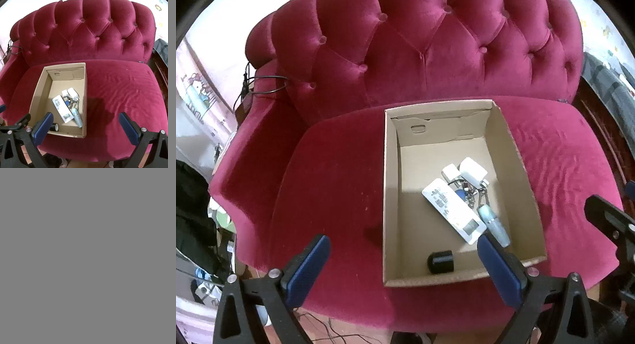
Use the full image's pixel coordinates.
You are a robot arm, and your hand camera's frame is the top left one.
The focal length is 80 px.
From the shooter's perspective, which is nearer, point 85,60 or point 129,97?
point 129,97

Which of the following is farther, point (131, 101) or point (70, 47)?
point (70, 47)

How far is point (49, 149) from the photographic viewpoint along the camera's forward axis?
9.62 inches

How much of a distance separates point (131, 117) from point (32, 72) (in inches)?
29.57

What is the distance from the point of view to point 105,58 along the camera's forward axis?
54.1 cm

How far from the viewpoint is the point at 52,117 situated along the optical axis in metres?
0.104

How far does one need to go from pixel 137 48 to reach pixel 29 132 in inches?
25.78

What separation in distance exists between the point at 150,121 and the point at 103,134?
257 mm

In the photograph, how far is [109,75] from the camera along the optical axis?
17.39 inches

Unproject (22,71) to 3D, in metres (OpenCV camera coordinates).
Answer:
(-0.553, -0.126, 0.565)

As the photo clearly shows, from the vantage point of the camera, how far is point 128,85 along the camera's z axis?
1.272ft

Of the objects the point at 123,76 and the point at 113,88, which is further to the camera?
the point at 123,76

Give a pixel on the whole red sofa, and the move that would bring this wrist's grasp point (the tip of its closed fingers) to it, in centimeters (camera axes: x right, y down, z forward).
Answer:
[120, 93], offset (17.9, 0.0, 24.6)

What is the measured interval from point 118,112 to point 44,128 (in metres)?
0.330

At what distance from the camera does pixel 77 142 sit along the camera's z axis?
0.871ft

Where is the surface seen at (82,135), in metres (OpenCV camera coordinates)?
(-0.007, 0.146, 0.192)

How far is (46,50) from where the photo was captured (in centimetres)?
52.9

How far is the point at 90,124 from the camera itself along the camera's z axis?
308 millimetres
